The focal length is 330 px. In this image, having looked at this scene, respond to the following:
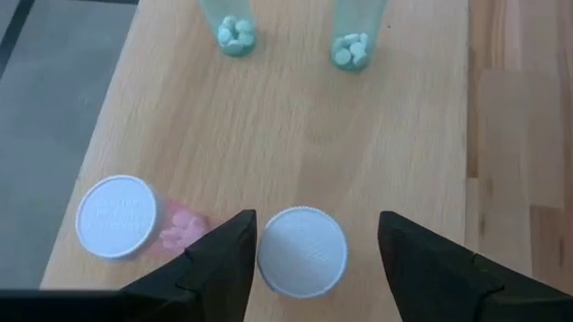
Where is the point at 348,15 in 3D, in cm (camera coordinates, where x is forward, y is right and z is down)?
(14.5, 2.7, -6.3)

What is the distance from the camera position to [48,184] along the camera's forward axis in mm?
1261

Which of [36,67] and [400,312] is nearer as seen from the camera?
[400,312]

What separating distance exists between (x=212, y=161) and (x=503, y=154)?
279 mm

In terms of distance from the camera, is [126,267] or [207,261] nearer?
[207,261]

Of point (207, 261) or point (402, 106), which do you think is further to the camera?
point (402, 106)

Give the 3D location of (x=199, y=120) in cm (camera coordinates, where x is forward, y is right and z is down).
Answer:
(17.6, -4.6, -2.1)

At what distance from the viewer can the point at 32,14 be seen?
1.541 m

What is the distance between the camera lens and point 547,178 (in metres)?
0.295

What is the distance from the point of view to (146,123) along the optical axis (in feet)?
0.587

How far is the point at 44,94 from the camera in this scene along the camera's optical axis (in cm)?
139.4

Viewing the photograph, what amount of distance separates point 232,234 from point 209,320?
0.086ft

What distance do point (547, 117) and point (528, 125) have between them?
21 millimetres

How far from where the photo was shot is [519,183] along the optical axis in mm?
296

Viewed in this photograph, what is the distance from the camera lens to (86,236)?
10.0cm

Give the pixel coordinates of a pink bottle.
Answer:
(301,250)

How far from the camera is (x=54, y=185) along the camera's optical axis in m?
1.256
